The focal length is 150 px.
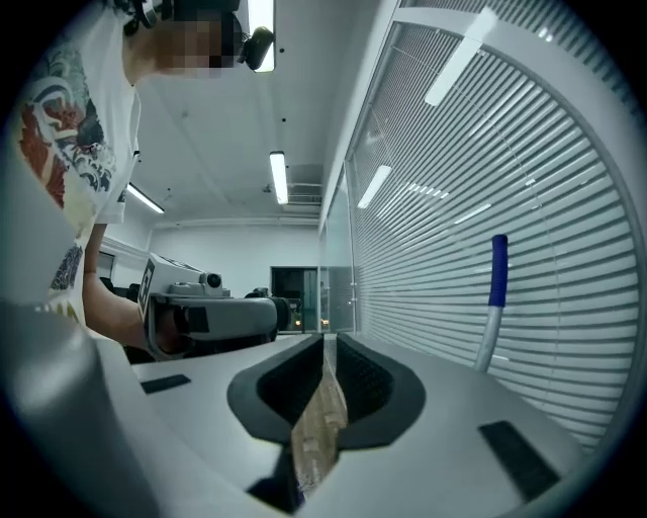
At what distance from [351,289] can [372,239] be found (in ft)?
1.758

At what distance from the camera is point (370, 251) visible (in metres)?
0.959

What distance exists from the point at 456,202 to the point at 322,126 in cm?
295.6

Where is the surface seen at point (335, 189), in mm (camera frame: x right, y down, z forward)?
(132, -947, 1992)

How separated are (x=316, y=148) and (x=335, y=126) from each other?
39.73 inches

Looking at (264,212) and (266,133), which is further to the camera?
(264,212)

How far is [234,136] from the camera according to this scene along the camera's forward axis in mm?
2087

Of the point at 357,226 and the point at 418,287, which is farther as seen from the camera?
the point at 357,226

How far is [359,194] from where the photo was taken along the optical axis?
1.139 metres

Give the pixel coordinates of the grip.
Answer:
[496,270]

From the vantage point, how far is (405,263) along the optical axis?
0.606 meters

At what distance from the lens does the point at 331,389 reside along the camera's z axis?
1599 millimetres

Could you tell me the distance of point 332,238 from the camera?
2.265m

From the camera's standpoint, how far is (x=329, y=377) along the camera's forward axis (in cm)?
186.8

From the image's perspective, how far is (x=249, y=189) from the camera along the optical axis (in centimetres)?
355.2

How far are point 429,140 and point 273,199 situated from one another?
14.078ft

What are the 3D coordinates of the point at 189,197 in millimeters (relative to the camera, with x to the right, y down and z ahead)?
(-3791, -1689, 3244)

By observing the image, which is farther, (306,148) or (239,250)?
(239,250)
